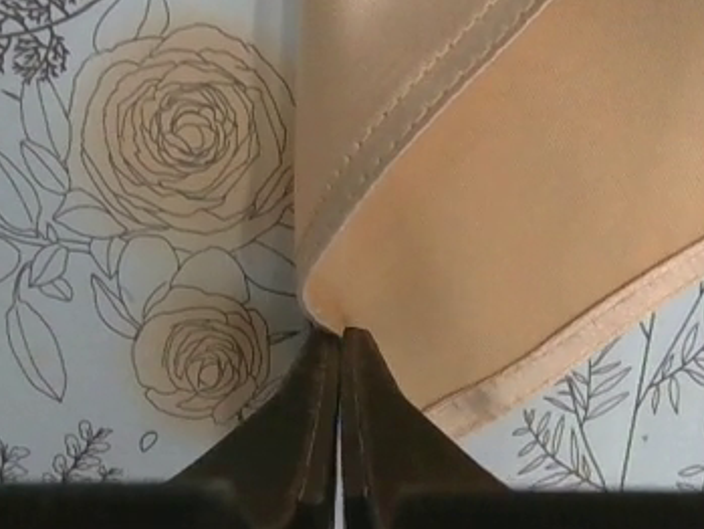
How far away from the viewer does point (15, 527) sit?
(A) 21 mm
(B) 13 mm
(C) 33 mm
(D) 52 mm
(C)
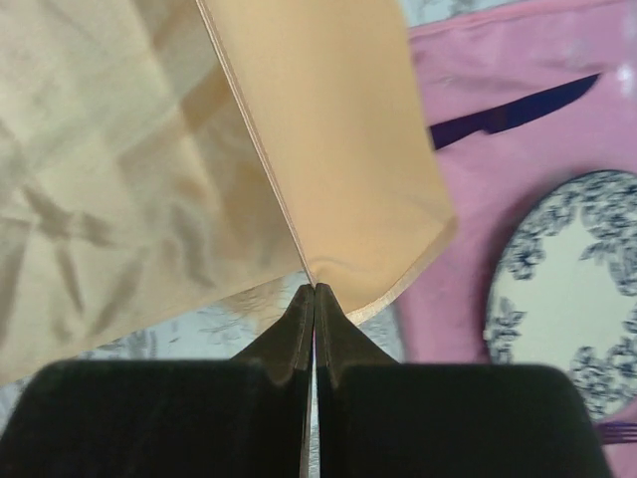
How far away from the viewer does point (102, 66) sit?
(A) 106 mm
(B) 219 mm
(B)
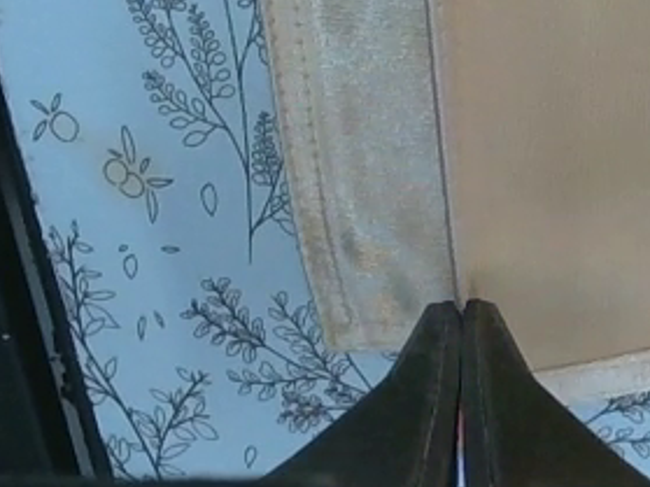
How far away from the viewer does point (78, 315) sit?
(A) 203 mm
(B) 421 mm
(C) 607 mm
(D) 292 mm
(A)
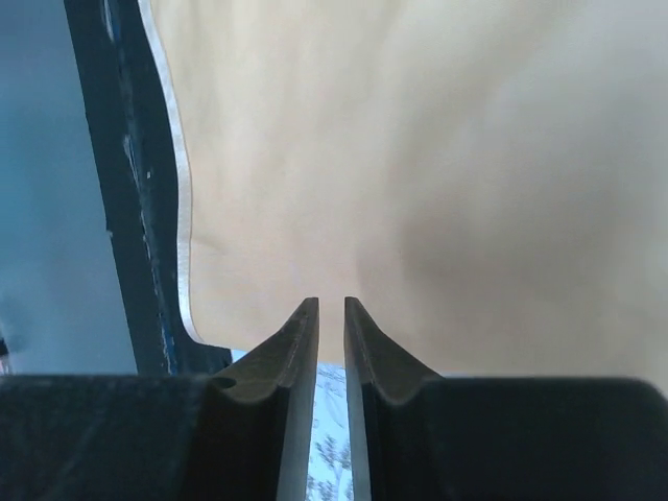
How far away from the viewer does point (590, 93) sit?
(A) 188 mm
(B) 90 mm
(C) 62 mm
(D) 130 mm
(D)
